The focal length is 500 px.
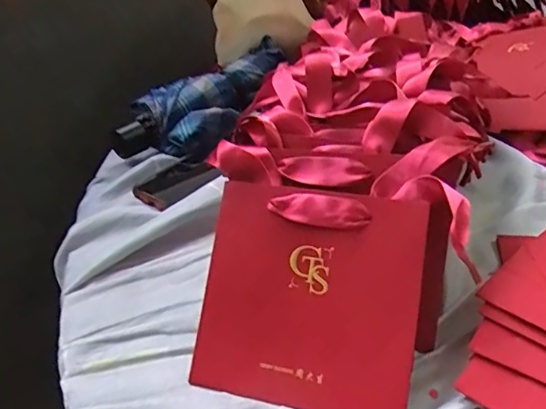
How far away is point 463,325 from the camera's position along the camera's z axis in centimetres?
35.5

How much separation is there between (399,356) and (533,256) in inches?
5.51

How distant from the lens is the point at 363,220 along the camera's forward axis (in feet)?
1.055

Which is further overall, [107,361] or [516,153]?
[516,153]

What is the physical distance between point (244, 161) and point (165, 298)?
5.36 inches

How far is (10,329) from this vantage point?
0.595 metres

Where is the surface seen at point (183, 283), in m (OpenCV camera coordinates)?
(-0.075, 0.066, 0.415)

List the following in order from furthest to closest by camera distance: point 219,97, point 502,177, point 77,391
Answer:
point 219,97, point 502,177, point 77,391

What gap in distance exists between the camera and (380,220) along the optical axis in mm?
320

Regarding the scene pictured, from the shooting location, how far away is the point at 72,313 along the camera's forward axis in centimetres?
39.6

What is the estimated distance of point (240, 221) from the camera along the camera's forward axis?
0.342m

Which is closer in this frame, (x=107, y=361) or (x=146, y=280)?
(x=107, y=361)

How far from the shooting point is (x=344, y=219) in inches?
12.68

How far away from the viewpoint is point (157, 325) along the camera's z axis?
0.380 meters

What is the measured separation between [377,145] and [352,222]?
0.058 metres

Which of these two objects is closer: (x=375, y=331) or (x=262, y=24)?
(x=375, y=331)

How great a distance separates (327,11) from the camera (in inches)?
29.08

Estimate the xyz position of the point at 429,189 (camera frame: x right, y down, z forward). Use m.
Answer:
(0.099, -0.010, 0.317)

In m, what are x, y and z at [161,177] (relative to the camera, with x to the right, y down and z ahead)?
(-0.127, -0.031, 0.565)

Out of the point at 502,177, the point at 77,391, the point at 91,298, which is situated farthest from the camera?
the point at 502,177

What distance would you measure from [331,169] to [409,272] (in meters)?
0.086

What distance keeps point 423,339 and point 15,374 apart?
57.5 centimetres

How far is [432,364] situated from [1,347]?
1.732 feet
